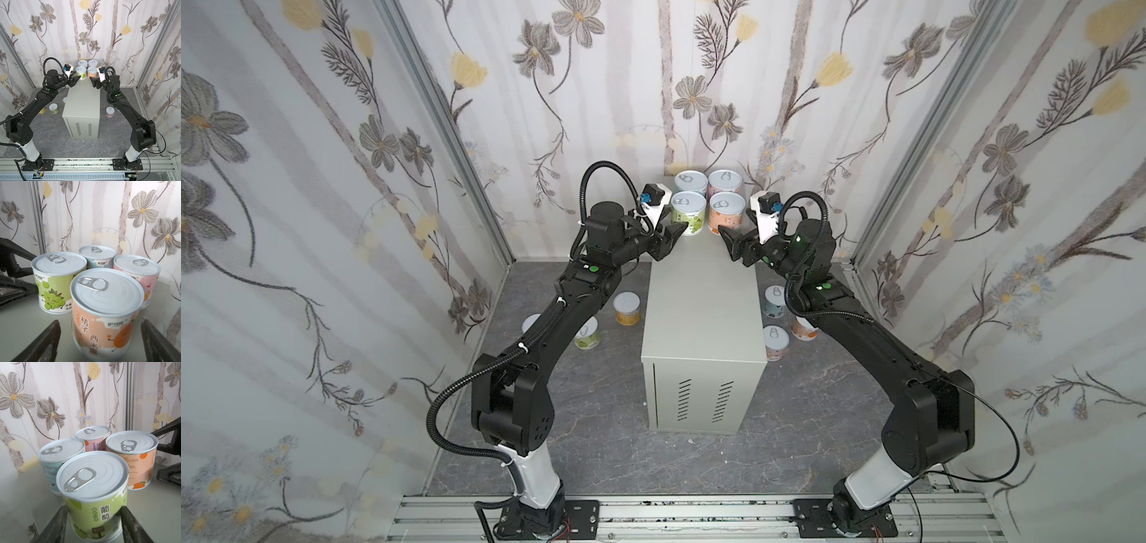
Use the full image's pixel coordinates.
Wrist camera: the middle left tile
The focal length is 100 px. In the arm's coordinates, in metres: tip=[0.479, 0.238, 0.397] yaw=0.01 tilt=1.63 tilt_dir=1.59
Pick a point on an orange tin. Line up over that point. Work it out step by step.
Orange tin: at (106, 290)
Going straight down, the gripper lands at: (99, 326)
Gap right in the picture ~ 0.006 m
Gap up in the picture ~ 0.021 m
Picture right, in the arm's axes = (cos(yaw), sin(yaw)) = (cos(0.01), sin(0.01)) = (1.000, 0.010)
Picture up, in the arm's axes = (-sin(yaw), cos(yaw)) = (-0.010, 1.000)
Move = gap right * picture right + gap up * picture up = 0.006 * (1.000, 0.010) + 0.021 * (-0.010, 1.000) = (0.006, 0.021) m
New position = tip + move = (0.479, 0.238) + (0.006, 0.021) = (0.485, 0.259) m
Distance to move = sqrt(0.006**2 + 0.021**2) = 0.022 m
Lined up to begin with (within 0.02 m)? 0.022 >= 0.02, so no
